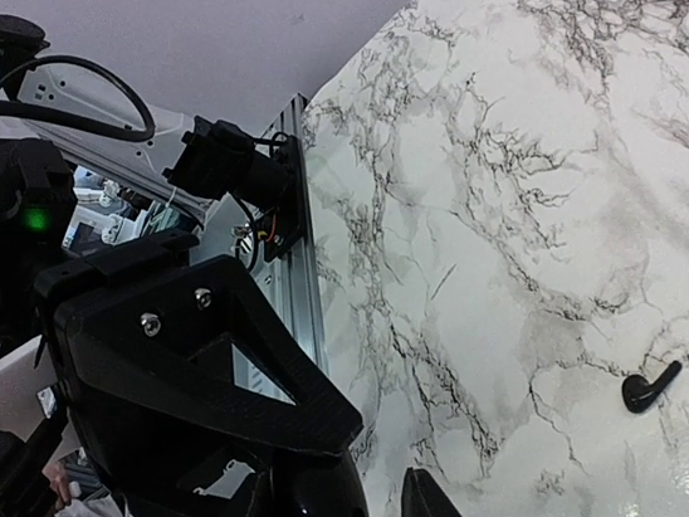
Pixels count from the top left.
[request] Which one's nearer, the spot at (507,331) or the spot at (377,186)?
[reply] The spot at (507,331).
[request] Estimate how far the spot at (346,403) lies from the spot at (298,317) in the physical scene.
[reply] 30.0 centimetres.
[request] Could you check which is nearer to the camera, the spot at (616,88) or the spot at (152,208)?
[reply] The spot at (616,88).
